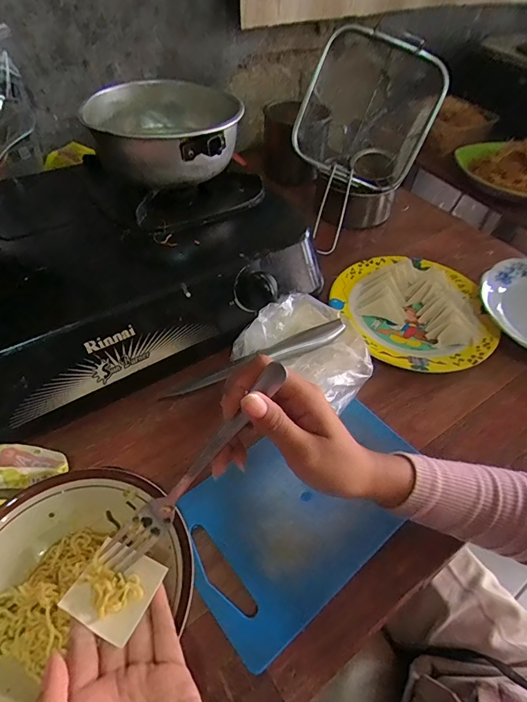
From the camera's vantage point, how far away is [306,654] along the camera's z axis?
0.315m

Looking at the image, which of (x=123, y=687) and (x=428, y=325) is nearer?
(x=123, y=687)

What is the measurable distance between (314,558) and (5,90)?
682 mm

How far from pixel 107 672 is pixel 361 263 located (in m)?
0.542

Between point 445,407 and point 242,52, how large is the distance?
2.375ft

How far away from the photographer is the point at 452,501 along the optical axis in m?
0.295

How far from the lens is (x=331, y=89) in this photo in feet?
2.935

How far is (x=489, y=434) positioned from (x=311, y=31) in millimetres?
826

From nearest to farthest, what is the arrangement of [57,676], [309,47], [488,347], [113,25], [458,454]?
1. [57,676]
2. [458,454]
3. [488,347]
4. [113,25]
5. [309,47]

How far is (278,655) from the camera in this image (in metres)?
0.311

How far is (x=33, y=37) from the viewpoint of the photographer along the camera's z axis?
1.933ft

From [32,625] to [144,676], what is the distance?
10.9cm

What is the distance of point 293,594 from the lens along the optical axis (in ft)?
1.113

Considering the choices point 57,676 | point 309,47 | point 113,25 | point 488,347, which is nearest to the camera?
point 57,676

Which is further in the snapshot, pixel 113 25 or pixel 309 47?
pixel 309 47

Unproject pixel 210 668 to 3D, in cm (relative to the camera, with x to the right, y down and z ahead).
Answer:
(-4.0, 23.9, 30.6)

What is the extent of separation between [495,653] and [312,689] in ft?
0.670

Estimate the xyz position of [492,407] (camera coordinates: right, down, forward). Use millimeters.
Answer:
(269, 66, 480)

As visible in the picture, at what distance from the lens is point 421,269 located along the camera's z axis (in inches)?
23.97

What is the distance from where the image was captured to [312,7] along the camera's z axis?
74.1 cm

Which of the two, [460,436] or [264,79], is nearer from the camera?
[460,436]

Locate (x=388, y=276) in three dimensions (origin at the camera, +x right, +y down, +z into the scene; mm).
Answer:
(177, -106, 579)

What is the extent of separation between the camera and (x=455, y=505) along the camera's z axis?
0.969 feet
